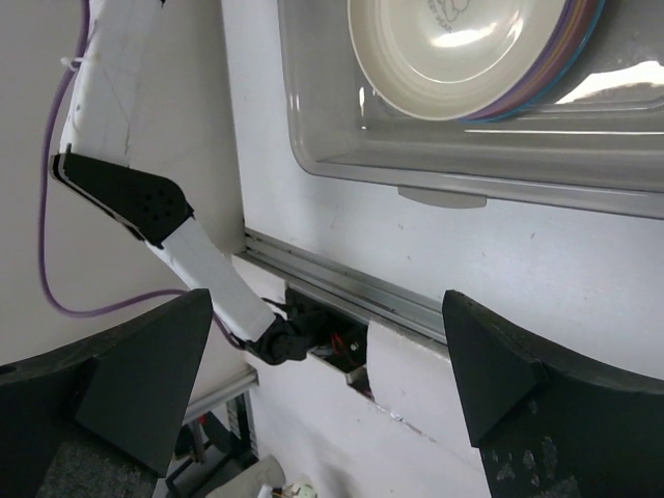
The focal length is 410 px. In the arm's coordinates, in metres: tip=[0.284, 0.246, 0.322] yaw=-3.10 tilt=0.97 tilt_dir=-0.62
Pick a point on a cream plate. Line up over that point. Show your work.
Cream plate: pixel (439, 57)
Where the gripper would land: (587, 198)
Gap right in the image ≈ -0.132 m
Gap up in the image ≈ 0.106 m
Image right, in the arm's axes = (cos(yaw), sin(yaw)) = (cos(-3.10), sin(-3.10)) = (-0.999, -0.042)
Image up, in the arm's axes = (-sin(yaw), cos(yaw)) = (0.042, -0.999)
Move = gap right · image right + gap up · image up = -0.132 · (-0.999, -0.042) + 0.106 · (0.042, -0.999) = (0.136, -0.100) m
Target = tip + move = (0.284, 0.246) + (0.136, -0.100) = (0.420, 0.146) m
Length of the move = √(0.136² + (-0.100)²) = 0.169 m
Lined up to begin with (within 0.02 m)? 0.169 ≥ 0.02, so no
